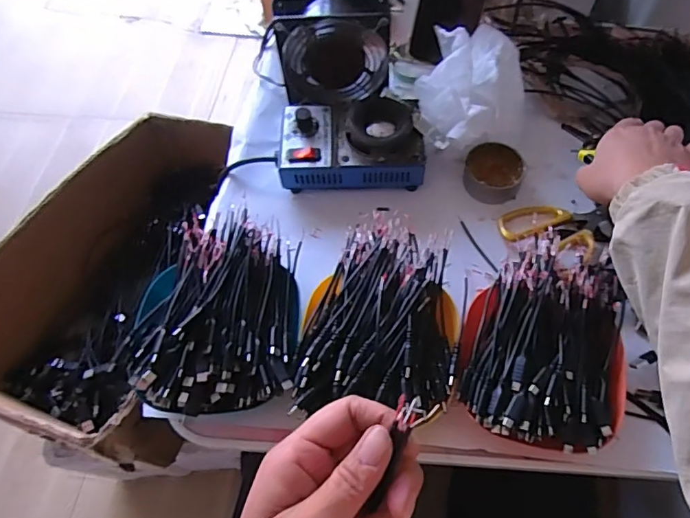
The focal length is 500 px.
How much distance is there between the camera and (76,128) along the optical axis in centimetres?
136.7

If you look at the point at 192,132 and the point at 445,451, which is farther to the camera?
the point at 192,132

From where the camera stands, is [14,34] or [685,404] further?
[14,34]

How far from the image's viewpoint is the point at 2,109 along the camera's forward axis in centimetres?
138.8

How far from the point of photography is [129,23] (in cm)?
152.4

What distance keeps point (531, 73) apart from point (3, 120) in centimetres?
133.6

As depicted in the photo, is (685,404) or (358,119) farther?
(358,119)

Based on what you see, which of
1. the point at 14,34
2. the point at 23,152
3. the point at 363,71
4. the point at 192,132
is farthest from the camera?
the point at 14,34

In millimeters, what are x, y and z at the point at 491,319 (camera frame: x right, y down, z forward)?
(127, 53, 415)

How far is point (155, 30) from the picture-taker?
1.504 meters

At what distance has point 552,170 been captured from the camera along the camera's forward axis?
52.8cm

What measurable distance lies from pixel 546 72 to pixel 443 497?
48.7cm

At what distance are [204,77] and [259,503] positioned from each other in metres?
1.366

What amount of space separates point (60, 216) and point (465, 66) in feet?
1.909

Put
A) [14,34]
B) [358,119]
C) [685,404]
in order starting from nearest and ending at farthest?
[685,404]
[358,119]
[14,34]

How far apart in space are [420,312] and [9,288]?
576 millimetres

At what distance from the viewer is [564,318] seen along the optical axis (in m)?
0.401

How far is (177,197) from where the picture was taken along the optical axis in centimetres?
87.6

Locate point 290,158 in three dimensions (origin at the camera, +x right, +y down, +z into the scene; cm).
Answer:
(-5.2, -10.2, 51.9)

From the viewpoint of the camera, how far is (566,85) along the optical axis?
0.570m

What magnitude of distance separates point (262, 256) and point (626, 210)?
30.5 cm

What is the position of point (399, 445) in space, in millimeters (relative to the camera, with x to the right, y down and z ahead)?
(28, 93, 243)

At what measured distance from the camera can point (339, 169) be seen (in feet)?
1.691
